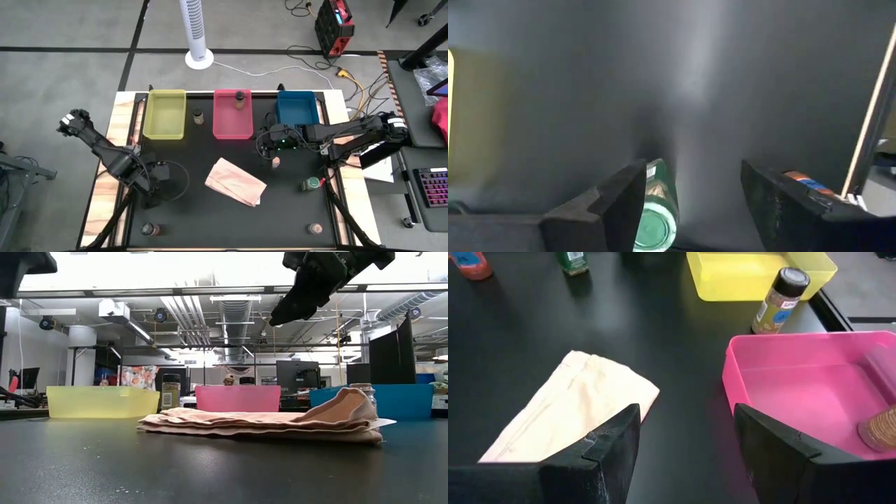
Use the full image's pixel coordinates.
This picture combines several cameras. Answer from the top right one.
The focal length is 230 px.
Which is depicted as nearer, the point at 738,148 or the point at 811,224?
the point at 811,224

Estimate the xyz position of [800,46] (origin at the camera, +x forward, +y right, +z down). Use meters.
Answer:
(0.246, 0.139, -0.089)

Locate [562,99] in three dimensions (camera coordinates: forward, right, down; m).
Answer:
(0.245, -0.121, -0.032)

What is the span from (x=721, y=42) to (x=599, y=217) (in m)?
0.23

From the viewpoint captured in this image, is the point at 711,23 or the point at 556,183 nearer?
the point at 711,23

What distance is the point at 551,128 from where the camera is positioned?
0.25 m

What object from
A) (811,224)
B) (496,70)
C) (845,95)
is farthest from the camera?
(845,95)

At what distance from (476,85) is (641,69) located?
0.18m

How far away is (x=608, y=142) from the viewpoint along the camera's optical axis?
0.833ft

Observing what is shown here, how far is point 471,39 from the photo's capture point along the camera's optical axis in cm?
23.1

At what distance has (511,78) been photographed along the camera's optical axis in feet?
0.78

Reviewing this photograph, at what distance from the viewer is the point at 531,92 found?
0.794 ft

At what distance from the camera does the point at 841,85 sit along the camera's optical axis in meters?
0.26

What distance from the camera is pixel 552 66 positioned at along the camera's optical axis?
23.9 cm

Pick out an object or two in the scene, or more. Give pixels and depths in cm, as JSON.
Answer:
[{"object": "green-filled spice jar", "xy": [656, 207], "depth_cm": 15.3}]

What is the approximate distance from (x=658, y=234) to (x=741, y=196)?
149 mm

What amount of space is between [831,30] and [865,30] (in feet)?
0.13

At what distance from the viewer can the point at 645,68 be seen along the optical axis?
243mm
